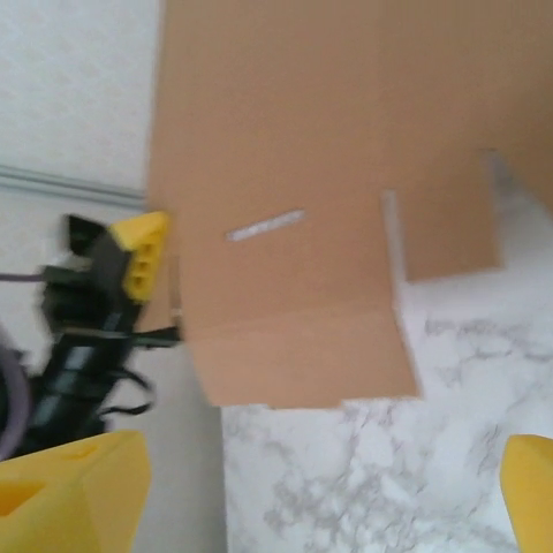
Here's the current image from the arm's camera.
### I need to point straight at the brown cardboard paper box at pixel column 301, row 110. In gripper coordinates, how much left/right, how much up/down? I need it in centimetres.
You'd move 1.4 cm to the left and 5.3 cm up.

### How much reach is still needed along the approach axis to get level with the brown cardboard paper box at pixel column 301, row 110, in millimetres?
191 mm along the approach axis.

